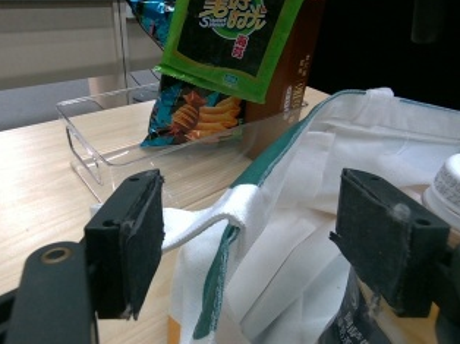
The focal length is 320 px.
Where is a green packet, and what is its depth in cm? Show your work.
Location: (230, 27)
Edges: (173, 16), (281, 48)
Span in pixels = √((281 − 173)² + (48 − 16)²) = 113 px
Real span ≈ 11.0 cm
Depth = focal length × real span / span in pixels = 320 × 11.0 / 113 = 31.2 cm
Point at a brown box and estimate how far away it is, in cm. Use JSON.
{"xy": [289, 82], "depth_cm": 34.5}
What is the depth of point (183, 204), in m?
0.333
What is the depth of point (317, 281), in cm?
26.0
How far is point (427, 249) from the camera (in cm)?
6.9
